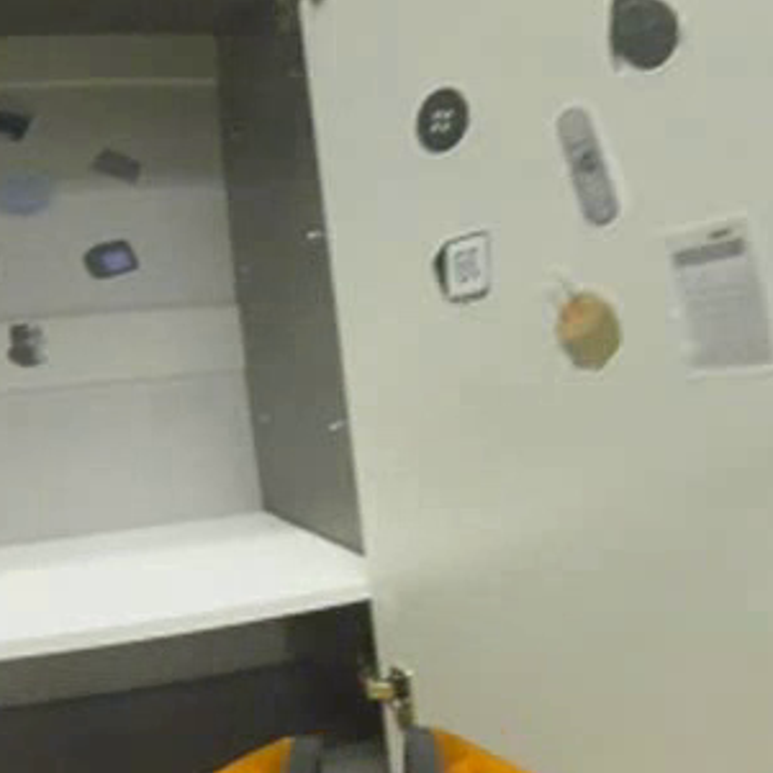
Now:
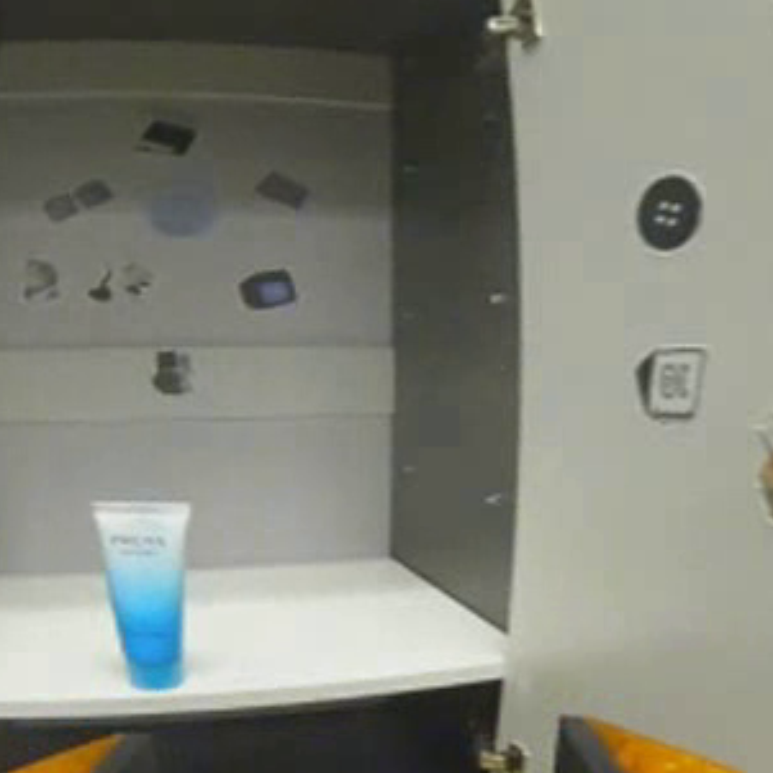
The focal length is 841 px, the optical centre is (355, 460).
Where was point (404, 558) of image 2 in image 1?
[274, 508]
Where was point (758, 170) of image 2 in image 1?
[512, 68]
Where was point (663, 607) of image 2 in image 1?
[491, 483]
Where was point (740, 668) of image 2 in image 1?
[570, 525]
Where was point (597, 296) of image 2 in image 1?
[390, 205]
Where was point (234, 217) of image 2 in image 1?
[72, 193]
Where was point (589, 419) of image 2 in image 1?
[399, 318]
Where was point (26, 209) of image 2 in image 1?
out of view
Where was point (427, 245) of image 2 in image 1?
[256, 202]
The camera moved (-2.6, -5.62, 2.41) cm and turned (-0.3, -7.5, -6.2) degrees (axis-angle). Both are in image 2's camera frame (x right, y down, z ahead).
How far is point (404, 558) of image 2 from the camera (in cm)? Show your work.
Match in image 1: (274, 508)
Lens distortion: too large to triangulate
Estimated depth ≈ 70.3 cm
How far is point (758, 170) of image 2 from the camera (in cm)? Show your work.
Match in image 1: (512, 68)
Lens distortion: too large to triangulate
Estimated depth ≈ 28.4 cm
